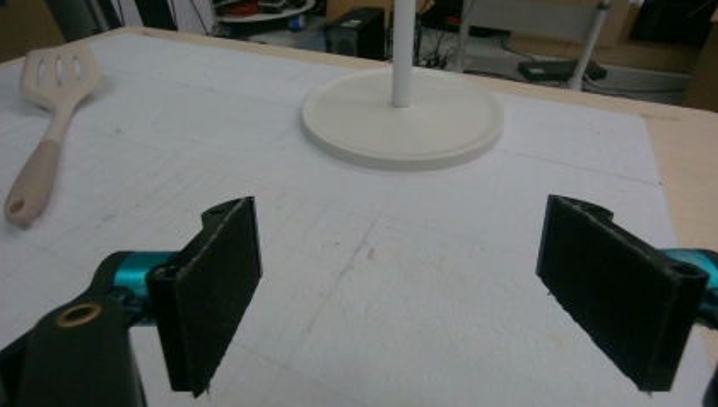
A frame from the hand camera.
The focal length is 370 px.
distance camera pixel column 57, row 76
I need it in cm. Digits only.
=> 44.1
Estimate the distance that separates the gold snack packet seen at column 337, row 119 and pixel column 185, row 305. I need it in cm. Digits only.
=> not visible
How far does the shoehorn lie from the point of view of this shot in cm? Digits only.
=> not in frame
